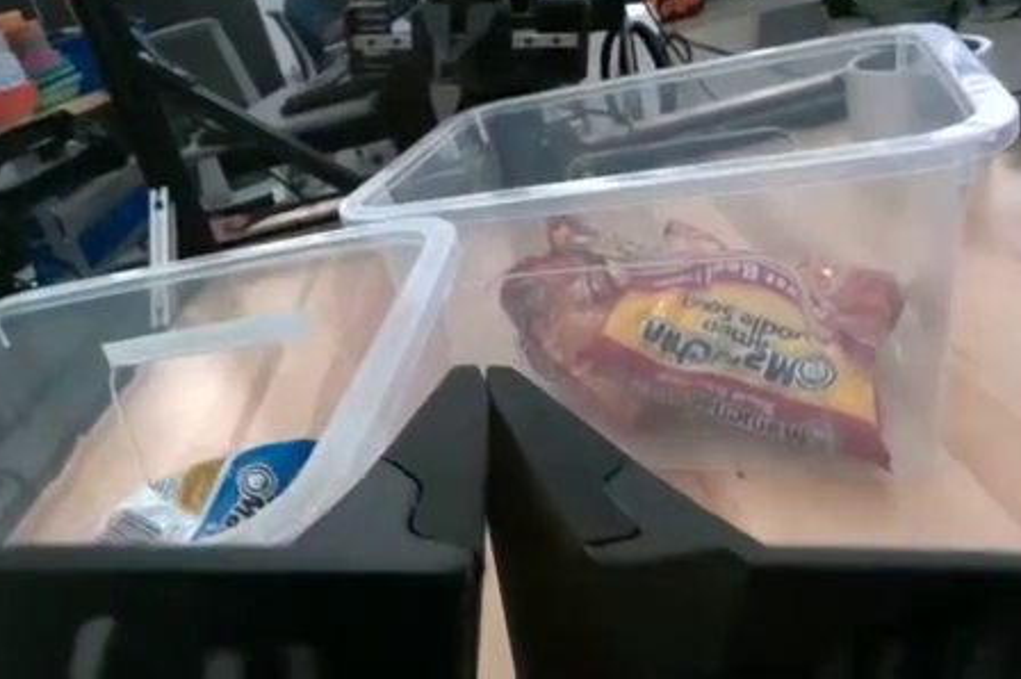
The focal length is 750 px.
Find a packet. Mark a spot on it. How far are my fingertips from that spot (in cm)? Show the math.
Where the fingertips would meet: at (488, 403), depth ≈ 10.9 cm
Packet: at (682, 333), depth ≈ 30.4 cm
Forward = object depth - fingertip depth = 30.4 - 10.9 = 19.5 cm
Right of the fingertips ≈ 9.8 cm
Down from the fingertips ≈ 0.5 cm
Total distance = √(forward² + right² + down²) = √(19.5² + 9.8² + 0.5²) = 21.8 cm
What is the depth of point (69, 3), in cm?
71.5
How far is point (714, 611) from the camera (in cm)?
4.1
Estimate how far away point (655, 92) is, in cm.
42.4
